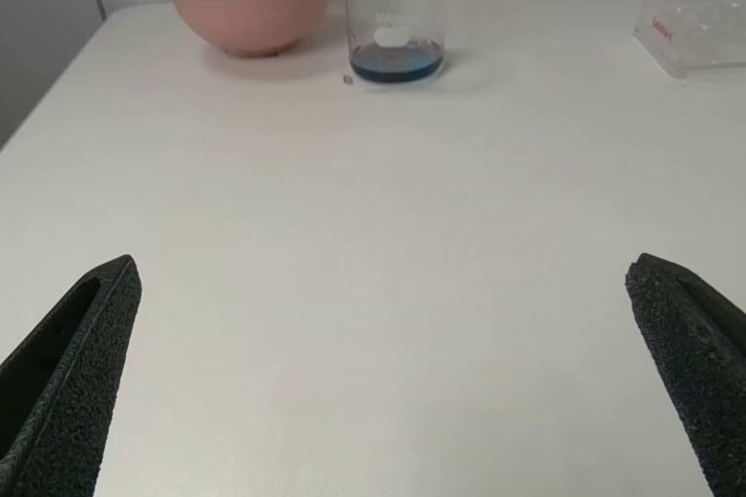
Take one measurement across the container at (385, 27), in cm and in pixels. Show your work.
Physical size ~ 7.1 cm
Opposite edges: (347, 18), (443, 18)
Size in the image = 443 - 347 = 96 px
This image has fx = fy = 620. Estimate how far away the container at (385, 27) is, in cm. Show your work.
Distance = focal length * physical size / size in the image = 620 * 7.1 / 96 = 45.9 cm
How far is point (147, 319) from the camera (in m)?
0.312
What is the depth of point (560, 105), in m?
0.425
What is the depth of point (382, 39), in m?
0.449
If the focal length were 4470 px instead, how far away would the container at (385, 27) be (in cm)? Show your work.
Distance = focal length * physical size / size in the image = 4470 * 7.1 / 96 = 330.6 cm
